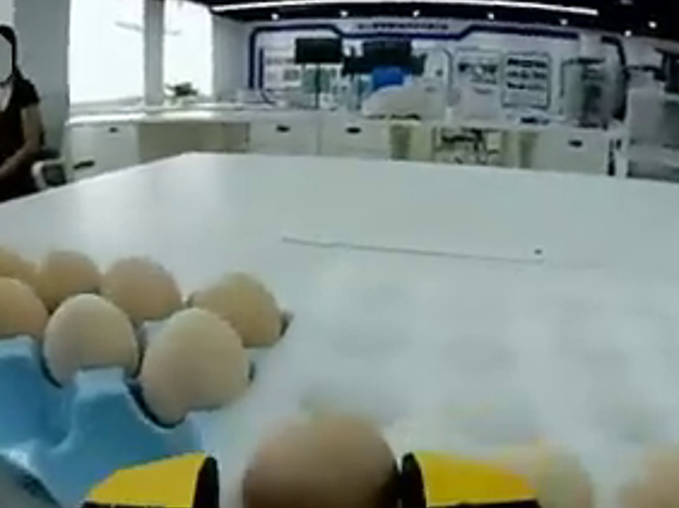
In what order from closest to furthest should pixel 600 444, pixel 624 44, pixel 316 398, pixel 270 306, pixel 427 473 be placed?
pixel 427 473 → pixel 600 444 → pixel 316 398 → pixel 270 306 → pixel 624 44

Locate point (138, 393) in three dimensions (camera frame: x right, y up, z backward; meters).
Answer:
(-0.073, -0.052, -0.171)

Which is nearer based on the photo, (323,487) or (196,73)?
(323,487)

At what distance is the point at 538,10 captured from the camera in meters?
5.435

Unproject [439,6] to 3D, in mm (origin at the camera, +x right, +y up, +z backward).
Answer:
(1266, 3018, -5623)

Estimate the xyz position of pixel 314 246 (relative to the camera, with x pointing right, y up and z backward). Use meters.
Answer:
(-0.023, 0.007, -0.466)

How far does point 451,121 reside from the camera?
9.540 ft

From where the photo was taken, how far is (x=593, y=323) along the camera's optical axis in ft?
0.762

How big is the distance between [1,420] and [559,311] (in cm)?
26.1

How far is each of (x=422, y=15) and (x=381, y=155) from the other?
12.931ft

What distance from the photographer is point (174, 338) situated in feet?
0.577

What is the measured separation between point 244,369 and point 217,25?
668.0 cm

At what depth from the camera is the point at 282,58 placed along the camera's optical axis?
6.216 metres

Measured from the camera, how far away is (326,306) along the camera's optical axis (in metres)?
0.253

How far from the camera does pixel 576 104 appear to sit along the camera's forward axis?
3.036 meters

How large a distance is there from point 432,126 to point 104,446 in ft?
9.318

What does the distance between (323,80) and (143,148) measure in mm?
3330

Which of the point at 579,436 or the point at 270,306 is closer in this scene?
the point at 579,436

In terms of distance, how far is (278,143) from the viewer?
283.7 centimetres

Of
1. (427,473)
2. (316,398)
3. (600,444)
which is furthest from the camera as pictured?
(316,398)

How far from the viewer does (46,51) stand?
3754mm

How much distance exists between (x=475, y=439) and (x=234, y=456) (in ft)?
0.249

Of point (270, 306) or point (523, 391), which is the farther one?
point (270, 306)
